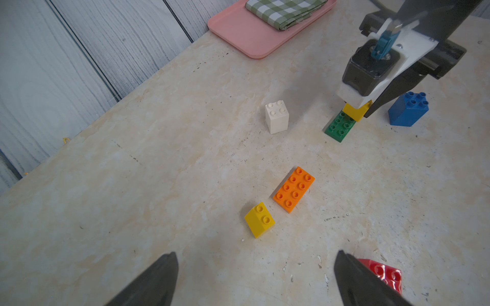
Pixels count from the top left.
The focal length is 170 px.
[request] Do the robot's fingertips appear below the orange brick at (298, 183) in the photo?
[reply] Yes
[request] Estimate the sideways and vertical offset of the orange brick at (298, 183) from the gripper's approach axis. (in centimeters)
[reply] right by 7.2; down by 5.6
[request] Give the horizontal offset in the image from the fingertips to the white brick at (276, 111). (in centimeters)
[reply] right by 4.4
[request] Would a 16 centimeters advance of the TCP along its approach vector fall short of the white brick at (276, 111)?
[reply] Yes
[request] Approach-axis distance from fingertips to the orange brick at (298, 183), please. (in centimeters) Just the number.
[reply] 14.8
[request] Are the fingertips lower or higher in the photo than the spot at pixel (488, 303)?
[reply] Higher
